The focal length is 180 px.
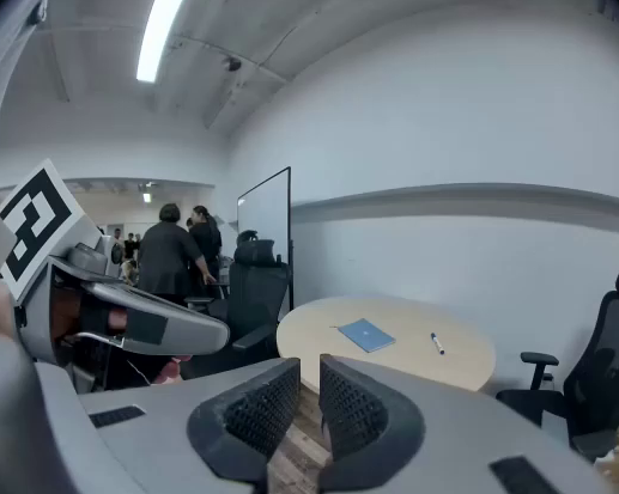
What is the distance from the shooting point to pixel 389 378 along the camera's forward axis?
0.225 ft

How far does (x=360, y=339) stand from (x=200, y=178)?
339.6cm

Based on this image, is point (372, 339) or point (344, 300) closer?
point (372, 339)

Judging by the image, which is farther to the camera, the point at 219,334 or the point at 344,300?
the point at 344,300

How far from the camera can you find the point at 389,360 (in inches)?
20.68

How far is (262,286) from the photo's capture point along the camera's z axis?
1.175 metres

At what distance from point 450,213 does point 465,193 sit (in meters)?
0.164

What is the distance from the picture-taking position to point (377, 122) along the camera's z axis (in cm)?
120.8

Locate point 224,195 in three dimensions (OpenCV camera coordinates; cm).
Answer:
(-156.0, -97.3, 315.1)

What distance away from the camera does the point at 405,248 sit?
1.226 meters

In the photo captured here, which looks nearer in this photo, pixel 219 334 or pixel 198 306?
pixel 219 334

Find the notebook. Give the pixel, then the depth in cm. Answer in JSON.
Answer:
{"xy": [370, 336], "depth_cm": 69.6}

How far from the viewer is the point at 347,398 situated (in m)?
0.071

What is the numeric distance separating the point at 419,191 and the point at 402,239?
0.356m

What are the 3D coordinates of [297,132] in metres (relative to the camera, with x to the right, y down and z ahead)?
(-0.127, -1.243, 1.812)

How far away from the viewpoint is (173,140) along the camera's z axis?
2.369m

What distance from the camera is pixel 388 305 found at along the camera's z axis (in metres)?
1.074

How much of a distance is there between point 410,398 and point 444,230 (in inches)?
51.85
